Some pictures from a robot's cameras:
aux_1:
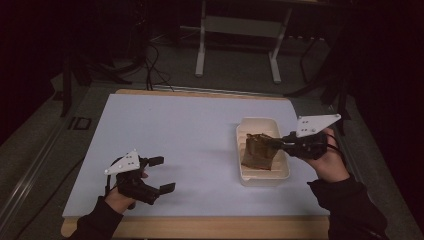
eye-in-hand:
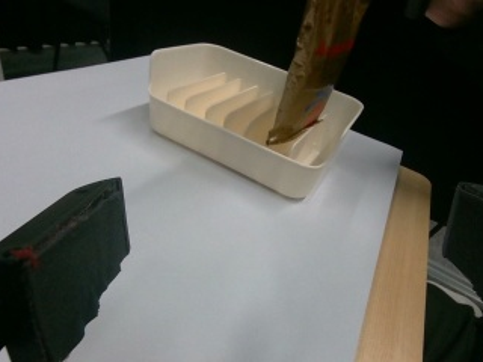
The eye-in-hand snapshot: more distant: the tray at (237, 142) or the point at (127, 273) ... The tray at (237, 142).
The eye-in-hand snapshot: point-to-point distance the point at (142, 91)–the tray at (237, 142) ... 23 cm.
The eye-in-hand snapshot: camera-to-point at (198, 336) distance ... 21 cm.
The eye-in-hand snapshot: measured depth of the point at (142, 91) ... 50 cm.
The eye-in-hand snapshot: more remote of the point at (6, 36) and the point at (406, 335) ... The point at (6, 36).
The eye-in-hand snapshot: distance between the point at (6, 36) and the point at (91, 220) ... 252 cm.
